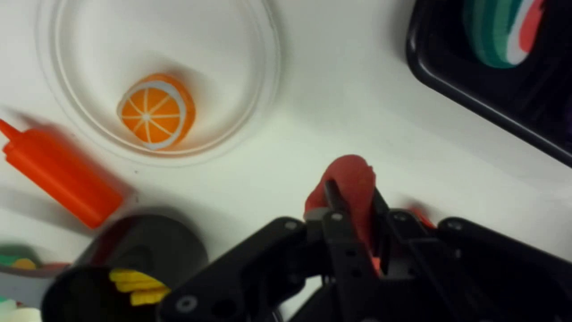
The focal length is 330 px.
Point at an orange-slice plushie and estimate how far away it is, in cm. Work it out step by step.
Location: (155, 108)
Edge pixels: (135, 84), (183, 137)
Size in the image = √((183 - 135)² + (137 - 84)²) = 72 px
Real size ≈ 5.0 cm
Depth = focal length × real size / size in the image = 330 × 5.0 / 72 = 22.9 cm
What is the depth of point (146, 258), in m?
0.266
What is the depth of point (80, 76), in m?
0.265
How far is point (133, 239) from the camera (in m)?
0.282
